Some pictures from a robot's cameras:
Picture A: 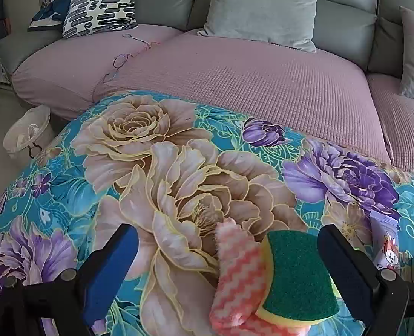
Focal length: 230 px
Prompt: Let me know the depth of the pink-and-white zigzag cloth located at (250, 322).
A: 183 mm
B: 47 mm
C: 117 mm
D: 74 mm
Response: A

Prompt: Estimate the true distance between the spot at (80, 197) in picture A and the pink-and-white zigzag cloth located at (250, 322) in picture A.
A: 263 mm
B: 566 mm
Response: A

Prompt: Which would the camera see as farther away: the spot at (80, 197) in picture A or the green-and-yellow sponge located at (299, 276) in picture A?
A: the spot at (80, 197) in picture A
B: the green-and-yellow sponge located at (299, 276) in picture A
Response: A

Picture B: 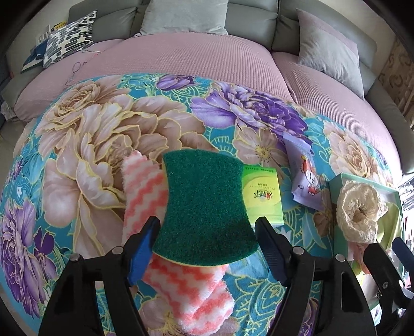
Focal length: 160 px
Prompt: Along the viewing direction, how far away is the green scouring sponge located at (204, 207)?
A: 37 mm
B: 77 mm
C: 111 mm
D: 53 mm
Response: C

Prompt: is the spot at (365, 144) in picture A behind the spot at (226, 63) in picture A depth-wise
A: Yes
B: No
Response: B

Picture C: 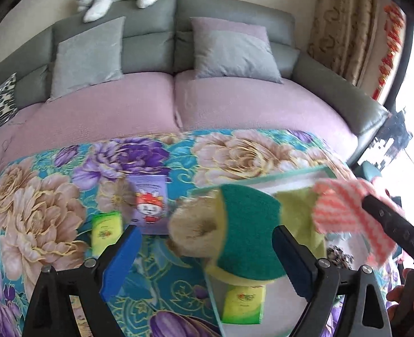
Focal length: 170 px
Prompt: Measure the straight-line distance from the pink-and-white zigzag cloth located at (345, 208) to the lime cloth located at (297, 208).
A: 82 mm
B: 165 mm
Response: A

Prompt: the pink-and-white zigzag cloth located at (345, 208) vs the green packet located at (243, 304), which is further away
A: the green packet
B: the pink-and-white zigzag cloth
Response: B

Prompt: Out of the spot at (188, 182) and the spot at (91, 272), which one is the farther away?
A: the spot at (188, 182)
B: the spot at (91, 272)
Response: A

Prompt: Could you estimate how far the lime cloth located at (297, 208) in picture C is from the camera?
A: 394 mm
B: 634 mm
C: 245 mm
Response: C

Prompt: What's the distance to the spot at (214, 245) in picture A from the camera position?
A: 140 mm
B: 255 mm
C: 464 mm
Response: B

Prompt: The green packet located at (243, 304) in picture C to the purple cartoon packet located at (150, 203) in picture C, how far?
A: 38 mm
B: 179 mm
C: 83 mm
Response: B

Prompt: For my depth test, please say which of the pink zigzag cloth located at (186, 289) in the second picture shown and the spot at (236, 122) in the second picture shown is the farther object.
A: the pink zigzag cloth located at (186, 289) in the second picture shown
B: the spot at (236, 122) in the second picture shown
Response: B

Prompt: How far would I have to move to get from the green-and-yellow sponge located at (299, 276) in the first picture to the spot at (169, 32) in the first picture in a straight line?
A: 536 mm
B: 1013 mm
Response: B

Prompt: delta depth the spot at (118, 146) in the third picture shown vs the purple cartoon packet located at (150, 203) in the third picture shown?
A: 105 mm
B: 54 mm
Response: A

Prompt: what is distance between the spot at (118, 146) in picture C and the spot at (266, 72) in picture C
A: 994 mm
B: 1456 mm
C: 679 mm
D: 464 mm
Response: C

